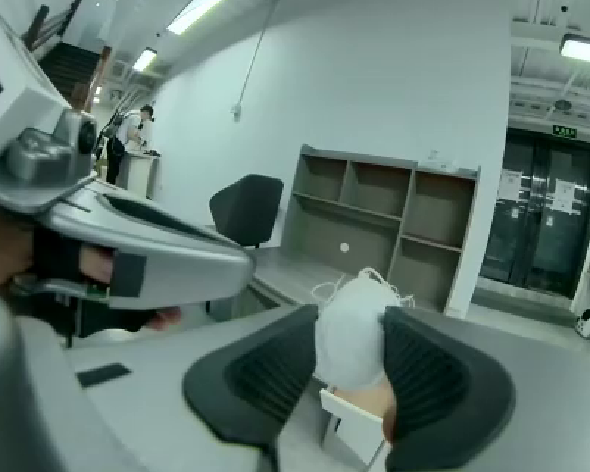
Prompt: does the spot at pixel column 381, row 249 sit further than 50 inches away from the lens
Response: No

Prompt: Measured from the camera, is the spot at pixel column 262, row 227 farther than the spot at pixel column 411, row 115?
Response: Yes

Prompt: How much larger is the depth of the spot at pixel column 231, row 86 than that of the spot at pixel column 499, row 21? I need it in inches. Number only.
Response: 56.4

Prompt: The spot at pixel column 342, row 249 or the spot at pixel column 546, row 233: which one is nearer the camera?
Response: spot at pixel column 342, row 249

